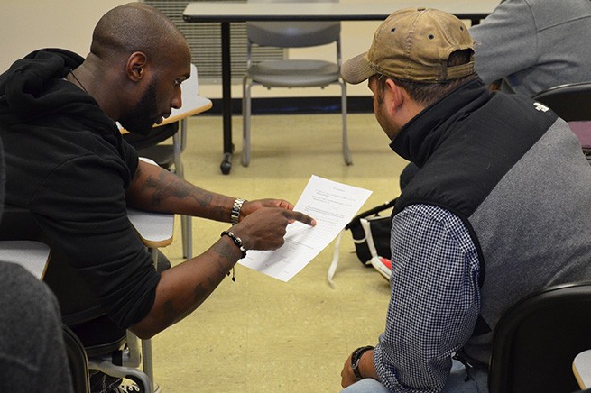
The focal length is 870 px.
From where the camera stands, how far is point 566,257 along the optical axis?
1455 millimetres

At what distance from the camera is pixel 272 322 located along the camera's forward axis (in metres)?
2.93

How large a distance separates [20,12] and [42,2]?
5.8 inches

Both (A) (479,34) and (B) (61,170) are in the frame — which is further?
(A) (479,34)

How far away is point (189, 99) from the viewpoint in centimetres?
305

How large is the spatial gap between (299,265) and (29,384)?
1197 mm

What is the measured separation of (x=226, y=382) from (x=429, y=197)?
137cm

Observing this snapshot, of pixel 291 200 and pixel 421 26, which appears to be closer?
pixel 421 26

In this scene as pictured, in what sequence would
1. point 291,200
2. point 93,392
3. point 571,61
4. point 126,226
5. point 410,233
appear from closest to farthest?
point 410,233 < point 126,226 < point 93,392 < point 571,61 < point 291,200

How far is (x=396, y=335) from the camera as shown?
58.2 inches

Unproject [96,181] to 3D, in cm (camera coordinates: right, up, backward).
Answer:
(-38, 3, -168)

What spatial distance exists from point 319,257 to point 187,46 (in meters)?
1.63

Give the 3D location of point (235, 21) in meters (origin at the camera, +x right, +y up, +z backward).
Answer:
(-0.29, 0.85, -4.18)

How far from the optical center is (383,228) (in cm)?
325

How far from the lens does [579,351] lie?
1.42m

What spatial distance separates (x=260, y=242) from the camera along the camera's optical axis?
1.92 metres

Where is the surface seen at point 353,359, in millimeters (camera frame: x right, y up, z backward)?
(115, -324, -1731)

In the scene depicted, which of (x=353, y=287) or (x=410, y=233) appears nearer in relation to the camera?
(x=410, y=233)

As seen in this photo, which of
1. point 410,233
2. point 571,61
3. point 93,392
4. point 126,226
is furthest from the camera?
point 571,61

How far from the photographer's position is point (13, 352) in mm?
691

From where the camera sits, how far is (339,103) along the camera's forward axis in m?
5.47

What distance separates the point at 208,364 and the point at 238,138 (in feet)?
8.09

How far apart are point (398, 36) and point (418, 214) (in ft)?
1.27
